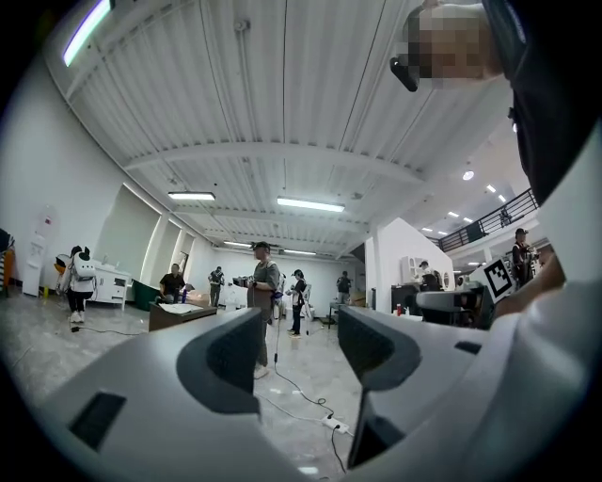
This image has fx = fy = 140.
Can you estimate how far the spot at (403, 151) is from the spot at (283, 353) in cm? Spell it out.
three hundred fifty-two centimetres
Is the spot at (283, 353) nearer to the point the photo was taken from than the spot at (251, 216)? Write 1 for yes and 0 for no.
1
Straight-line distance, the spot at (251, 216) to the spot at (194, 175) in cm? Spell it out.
one hundred fifty-three centimetres
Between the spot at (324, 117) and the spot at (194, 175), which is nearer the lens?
the spot at (324, 117)
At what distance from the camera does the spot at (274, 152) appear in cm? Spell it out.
one hundred fifty-five centimetres
